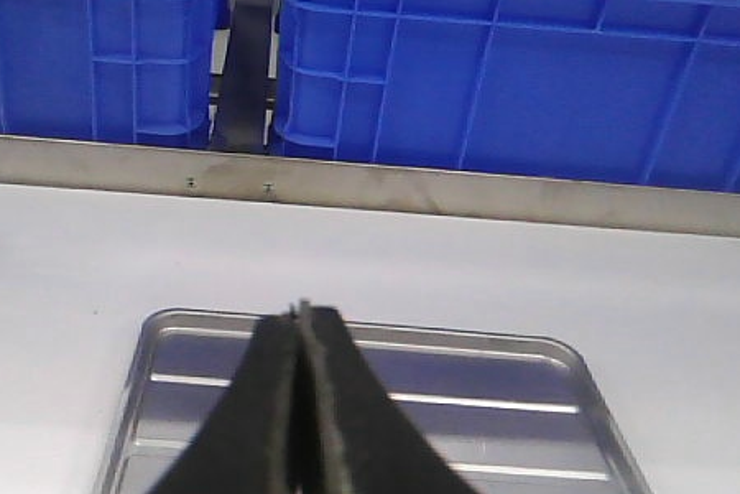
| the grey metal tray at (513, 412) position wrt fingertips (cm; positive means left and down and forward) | -11, +19, +24 |
